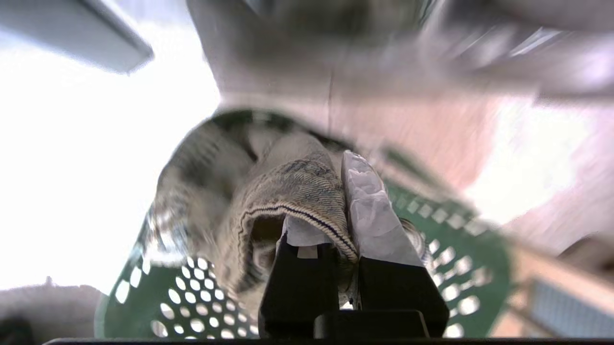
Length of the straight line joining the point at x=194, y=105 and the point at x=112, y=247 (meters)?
About 0.284 m.
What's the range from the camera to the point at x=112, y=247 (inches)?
About 21.3 in.
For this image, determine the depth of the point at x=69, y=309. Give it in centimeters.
About 53.5 cm.
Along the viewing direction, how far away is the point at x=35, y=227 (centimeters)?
About 51.2 cm.
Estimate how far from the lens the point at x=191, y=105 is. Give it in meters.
About 0.533 m.
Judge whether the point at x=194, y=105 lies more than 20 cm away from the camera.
Yes.
